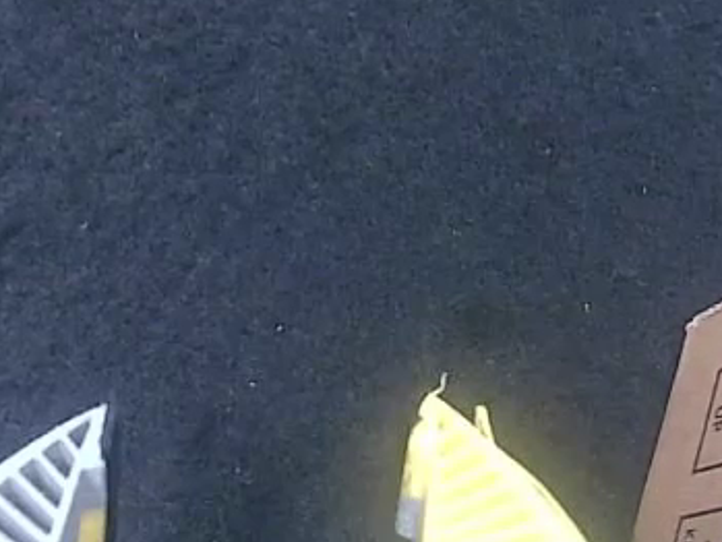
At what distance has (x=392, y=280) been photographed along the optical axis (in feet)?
0.634

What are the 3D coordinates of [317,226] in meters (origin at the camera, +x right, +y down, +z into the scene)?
(-0.009, -0.009, 0.193)

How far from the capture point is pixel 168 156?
189 millimetres

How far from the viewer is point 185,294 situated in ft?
0.588

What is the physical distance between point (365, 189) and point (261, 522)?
72 millimetres

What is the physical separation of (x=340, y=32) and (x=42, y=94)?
0.220 ft

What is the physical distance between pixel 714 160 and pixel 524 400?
3.05 inches

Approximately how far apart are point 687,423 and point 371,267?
6.6cm

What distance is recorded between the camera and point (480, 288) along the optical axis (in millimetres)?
198

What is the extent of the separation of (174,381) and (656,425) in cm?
9.7

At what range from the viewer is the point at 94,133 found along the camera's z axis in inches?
7.32

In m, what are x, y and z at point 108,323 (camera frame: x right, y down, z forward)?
(-0.047, 0.010, 0.173)

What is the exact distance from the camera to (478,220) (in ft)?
0.670

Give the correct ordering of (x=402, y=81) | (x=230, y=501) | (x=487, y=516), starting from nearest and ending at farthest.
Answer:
(x=487, y=516) < (x=230, y=501) < (x=402, y=81)

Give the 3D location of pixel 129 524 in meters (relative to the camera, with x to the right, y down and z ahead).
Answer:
(-0.041, 0.045, 0.161)

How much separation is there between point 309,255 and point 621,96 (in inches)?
3.39

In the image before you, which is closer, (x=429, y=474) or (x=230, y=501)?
(x=429, y=474)

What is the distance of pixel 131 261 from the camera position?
0.178 meters

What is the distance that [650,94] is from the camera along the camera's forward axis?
0.230 metres

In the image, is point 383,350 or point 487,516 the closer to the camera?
point 487,516

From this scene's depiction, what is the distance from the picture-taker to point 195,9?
203 mm

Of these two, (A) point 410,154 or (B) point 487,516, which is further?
(A) point 410,154

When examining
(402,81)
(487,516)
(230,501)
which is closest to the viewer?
(487,516)
